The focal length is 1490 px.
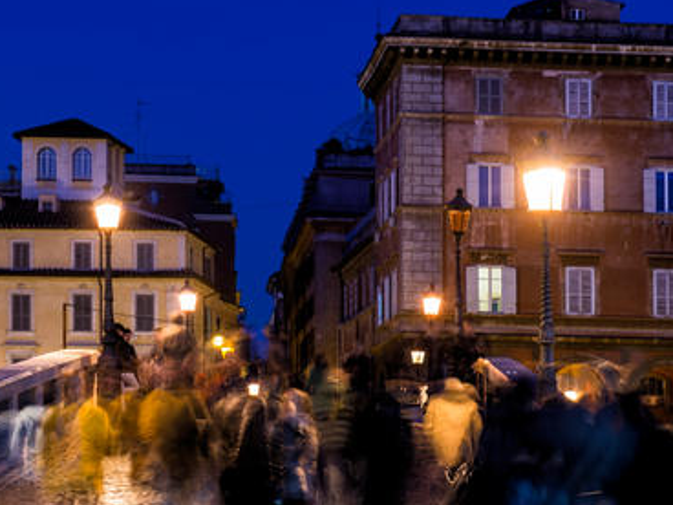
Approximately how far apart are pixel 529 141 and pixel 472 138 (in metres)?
2.03

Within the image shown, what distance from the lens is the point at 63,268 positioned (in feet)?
253

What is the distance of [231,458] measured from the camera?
1348 centimetres

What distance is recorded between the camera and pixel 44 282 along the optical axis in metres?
76.9

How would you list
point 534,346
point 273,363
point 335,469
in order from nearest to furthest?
point 273,363 → point 335,469 → point 534,346

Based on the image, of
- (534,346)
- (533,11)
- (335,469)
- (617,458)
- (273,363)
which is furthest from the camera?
(533,11)

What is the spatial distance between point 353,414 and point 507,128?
40.1 metres

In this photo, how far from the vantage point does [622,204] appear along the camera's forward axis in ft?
181

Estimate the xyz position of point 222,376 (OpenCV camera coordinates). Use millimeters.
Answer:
(-2123, 2292, 27602)

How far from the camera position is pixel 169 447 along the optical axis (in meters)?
15.8

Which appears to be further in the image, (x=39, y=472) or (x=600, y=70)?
(x=600, y=70)

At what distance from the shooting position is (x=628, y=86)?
5554 cm

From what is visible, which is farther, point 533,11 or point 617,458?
point 533,11

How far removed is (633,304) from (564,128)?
6858 millimetres

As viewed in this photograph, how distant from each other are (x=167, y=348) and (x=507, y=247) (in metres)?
32.1

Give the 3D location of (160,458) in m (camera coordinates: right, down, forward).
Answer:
(-1.92, 2.23, 16.08)

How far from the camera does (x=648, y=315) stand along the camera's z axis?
5446 cm

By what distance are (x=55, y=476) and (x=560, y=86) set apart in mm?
37194

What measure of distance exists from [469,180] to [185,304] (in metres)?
22.1

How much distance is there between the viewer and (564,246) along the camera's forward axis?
54251 mm

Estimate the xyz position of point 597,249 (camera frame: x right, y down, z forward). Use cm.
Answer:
(940, -9, 5446)

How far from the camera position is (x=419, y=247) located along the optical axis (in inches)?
2130

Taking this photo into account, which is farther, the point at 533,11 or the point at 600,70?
the point at 533,11
